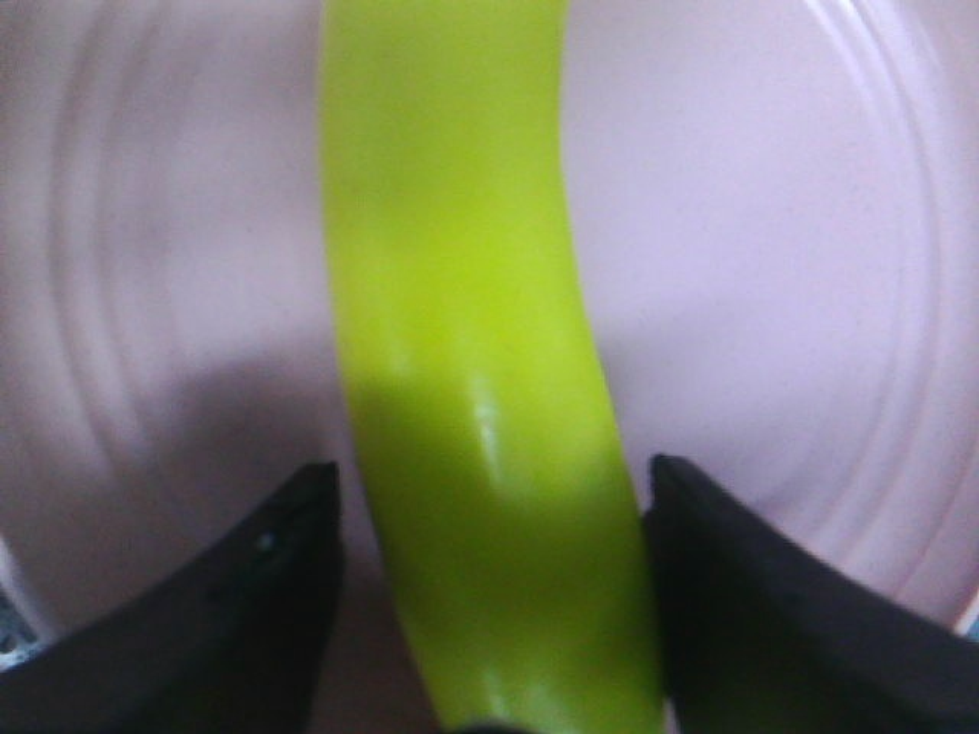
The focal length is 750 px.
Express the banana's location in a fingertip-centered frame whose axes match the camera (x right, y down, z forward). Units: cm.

(-0.3, -3.3, -2.2)

